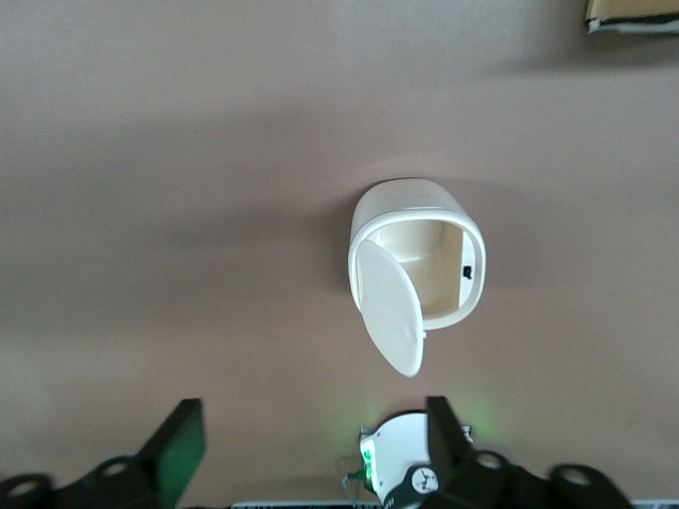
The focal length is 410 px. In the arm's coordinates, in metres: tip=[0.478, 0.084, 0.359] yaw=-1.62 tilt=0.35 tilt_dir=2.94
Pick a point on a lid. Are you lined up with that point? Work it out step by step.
Lid: at (387, 296)
Where the gripper would land: (352, 158)
Offset right in the image ≈ 0.036 m
Offset up in the image ≈ -0.084 m
Image right, in the arm's axes = (cos(yaw), sin(yaw)) = (cos(-1.62), sin(-1.62)) = (-0.049, -0.999)
Image up, in the arm's axes = (-sin(yaw), cos(yaw)) = (0.999, -0.049)
Move = offset right · image right + offset up · image up = 0.036 · (-0.049, -0.999) + (-0.084) · (0.999, -0.049) = (-0.086, -0.032) m
New position = tip + move = (0.478, 0.084) + (-0.086, -0.032) = (0.392, 0.052) m
Distance to move = √((-0.086)² + (-0.032)²) = 0.092 m
Lined up (within 0.02 m)? 0.092 ≥ 0.02, so no
